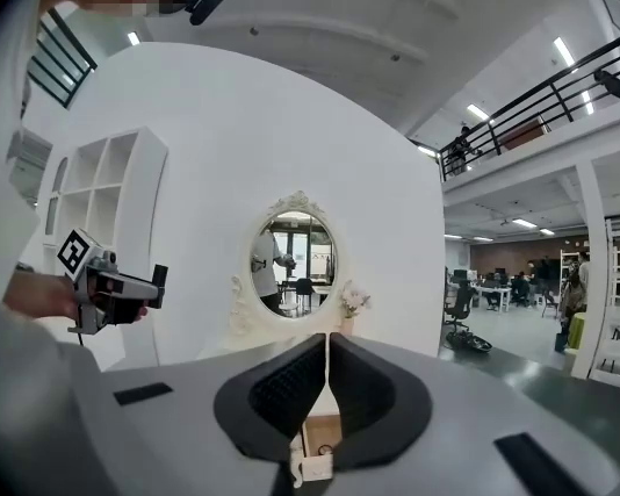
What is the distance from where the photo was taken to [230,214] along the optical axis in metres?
0.883

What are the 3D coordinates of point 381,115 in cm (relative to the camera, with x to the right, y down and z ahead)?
(190.1, -374.6, 401.7)

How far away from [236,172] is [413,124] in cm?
489.2

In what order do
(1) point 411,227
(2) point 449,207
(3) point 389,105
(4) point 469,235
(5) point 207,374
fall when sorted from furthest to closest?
(4) point 469,235 > (3) point 389,105 > (2) point 449,207 > (1) point 411,227 > (5) point 207,374

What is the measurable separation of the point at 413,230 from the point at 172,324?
154.4 centimetres

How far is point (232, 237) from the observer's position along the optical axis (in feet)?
2.873

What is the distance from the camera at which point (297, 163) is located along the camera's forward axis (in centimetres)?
92.9

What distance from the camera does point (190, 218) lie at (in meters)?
0.871

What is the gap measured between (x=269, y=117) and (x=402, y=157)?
89.9cm

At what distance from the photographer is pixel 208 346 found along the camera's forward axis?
82.5cm

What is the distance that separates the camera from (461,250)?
5067 mm

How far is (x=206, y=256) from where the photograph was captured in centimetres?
86.2

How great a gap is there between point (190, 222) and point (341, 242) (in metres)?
0.820

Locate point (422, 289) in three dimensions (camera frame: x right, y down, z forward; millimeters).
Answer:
(720, 272, 985)

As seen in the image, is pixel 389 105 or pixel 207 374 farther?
pixel 389 105

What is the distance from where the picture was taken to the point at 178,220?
86.6 centimetres

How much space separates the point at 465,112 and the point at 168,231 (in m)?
5.739

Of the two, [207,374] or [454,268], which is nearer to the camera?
[207,374]

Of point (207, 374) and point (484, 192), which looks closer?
point (207, 374)

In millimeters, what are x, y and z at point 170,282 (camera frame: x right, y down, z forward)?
(-774, 185, 843)

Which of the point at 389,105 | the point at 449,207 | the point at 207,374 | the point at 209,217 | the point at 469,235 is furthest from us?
the point at 469,235

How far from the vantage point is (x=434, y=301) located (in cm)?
100.0

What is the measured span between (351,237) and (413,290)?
1.774 ft
